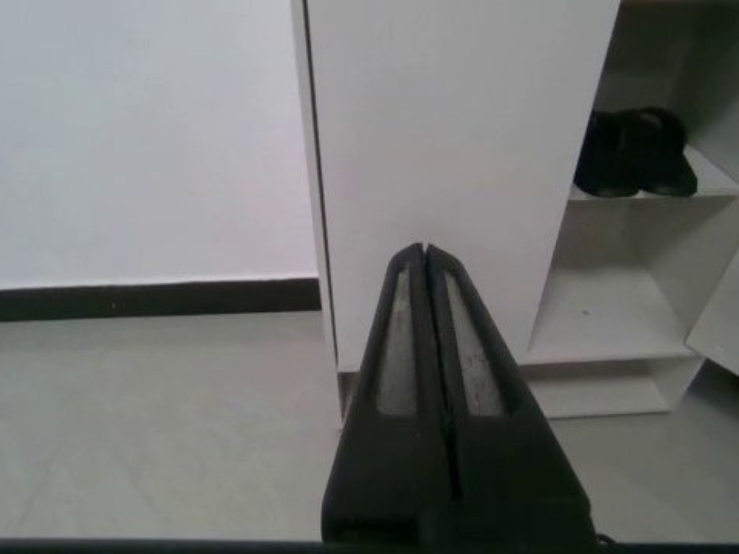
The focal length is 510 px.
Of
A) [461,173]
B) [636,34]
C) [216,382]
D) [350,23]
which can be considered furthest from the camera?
[216,382]

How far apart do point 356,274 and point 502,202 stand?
0.139 m

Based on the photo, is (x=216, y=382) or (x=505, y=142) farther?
(x=216, y=382)

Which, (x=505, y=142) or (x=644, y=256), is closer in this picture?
(x=505, y=142)

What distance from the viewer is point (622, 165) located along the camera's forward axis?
1.622ft

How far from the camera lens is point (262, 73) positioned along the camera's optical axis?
552mm

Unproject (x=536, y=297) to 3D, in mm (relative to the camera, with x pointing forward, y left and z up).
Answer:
(481, -161, -20)

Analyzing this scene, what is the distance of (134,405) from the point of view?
633 millimetres

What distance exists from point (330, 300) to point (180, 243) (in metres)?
0.306

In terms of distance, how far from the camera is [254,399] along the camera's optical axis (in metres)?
0.637

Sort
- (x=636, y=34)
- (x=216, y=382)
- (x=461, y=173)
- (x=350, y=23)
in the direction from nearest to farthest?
1. (x=350, y=23)
2. (x=461, y=173)
3. (x=636, y=34)
4. (x=216, y=382)

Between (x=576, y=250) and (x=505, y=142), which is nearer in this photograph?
(x=505, y=142)

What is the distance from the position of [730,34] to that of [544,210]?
0.286 metres

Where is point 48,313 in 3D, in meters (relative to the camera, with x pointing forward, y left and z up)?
(0.711, 0.454, -0.051)

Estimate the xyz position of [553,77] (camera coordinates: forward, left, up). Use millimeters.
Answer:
(347, -128, 140)

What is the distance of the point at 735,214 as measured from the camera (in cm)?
48.1

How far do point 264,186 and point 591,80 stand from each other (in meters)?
0.403

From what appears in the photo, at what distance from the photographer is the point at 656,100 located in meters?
0.585

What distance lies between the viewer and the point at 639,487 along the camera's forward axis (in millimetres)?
561

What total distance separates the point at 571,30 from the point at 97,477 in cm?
63.8

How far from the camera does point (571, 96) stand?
1.167ft

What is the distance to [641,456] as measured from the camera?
588 millimetres

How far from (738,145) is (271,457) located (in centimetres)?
59.3
